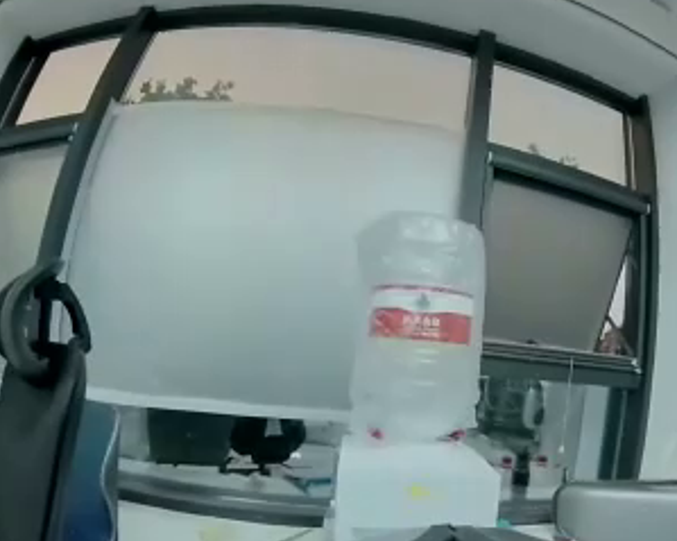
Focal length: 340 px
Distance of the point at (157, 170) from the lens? Roughly 59.7 inches
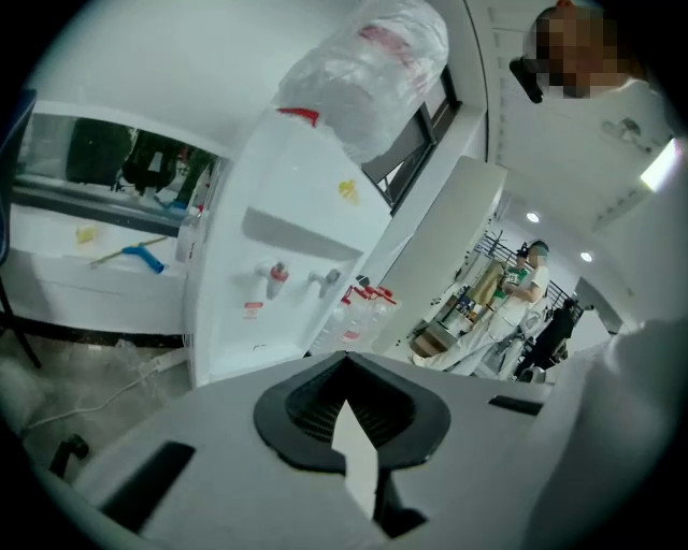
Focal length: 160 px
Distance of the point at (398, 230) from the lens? Roughly 52.6 inches
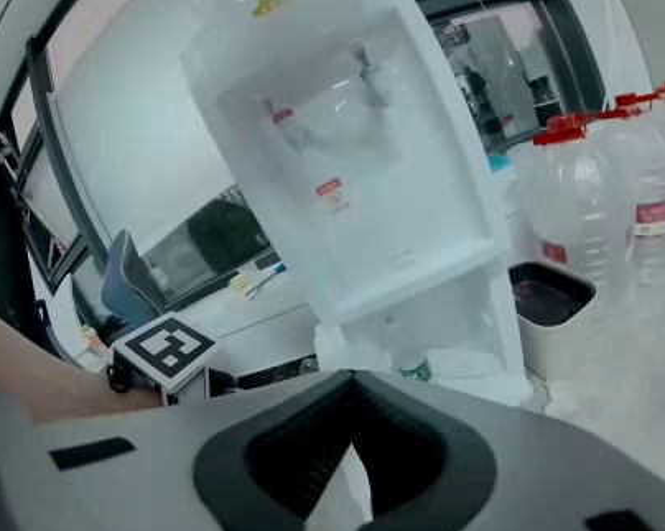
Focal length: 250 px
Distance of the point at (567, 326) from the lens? Roughly 13.5 inches
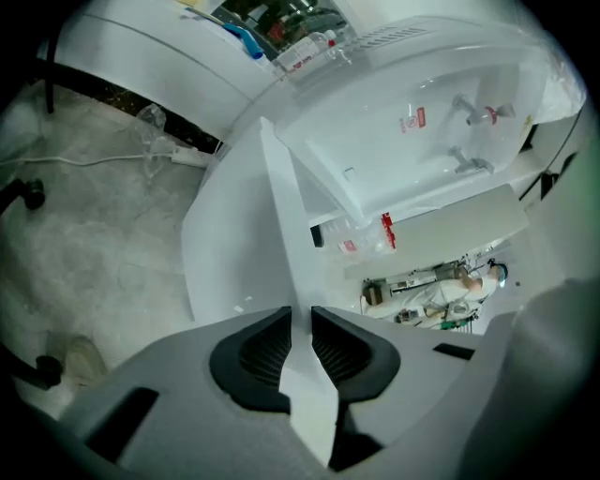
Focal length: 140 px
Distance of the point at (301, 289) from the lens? Roughly 4.3 inches
